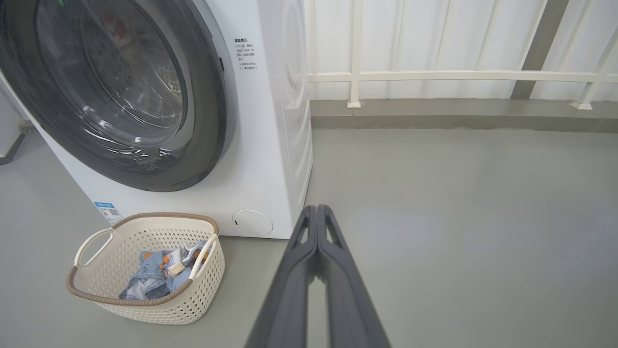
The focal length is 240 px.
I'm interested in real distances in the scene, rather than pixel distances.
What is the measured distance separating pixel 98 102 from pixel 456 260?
859 mm

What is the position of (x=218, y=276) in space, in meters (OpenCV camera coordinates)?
(-0.200, 0.233, 0.528)

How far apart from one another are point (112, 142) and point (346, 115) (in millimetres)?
928

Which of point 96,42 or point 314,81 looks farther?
point 314,81

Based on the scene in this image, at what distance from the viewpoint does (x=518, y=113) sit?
1001 millimetres

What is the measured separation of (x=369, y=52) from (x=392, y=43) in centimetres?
10.3

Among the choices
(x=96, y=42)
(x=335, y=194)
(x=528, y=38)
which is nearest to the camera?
(x=96, y=42)

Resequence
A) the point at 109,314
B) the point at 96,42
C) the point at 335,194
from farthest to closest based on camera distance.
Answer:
the point at 335,194
the point at 109,314
the point at 96,42

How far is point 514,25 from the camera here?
0.923 metres

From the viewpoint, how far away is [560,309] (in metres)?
0.424

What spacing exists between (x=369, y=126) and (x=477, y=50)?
55.0cm

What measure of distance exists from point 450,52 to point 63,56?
1271 mm

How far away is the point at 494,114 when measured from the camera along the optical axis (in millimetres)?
1019

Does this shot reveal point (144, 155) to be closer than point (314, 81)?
Yes

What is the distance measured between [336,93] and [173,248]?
1.003 meters

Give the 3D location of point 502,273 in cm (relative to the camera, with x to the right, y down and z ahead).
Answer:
(42.1, 21.9, 50.0)

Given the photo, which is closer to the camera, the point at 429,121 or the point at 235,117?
the point at 235,117

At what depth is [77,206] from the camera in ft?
2.777

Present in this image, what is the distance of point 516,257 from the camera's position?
1.725 feet

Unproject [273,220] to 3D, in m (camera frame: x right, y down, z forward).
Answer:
(-0.084, 0.117, 0.577)

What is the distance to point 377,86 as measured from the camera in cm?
123.1

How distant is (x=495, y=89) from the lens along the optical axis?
1131mm

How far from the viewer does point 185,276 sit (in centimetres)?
46.8
